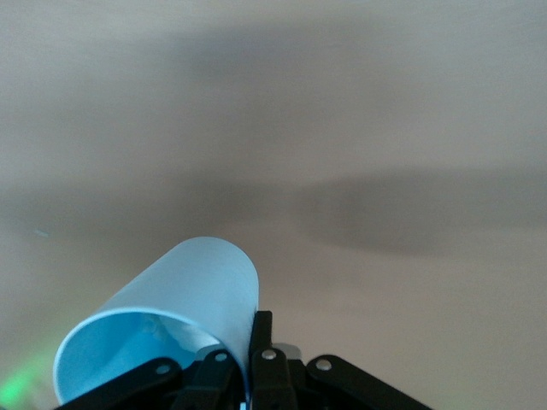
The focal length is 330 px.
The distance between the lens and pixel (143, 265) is 339 mm.
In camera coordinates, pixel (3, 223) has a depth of 356 mm.
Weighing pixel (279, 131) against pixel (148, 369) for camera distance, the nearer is pixel (148, 369).
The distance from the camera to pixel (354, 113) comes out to 215 mm.
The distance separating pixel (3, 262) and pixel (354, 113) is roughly 437 mm.
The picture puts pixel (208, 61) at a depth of 218 mm.
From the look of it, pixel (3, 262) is 394 mm from the camera.
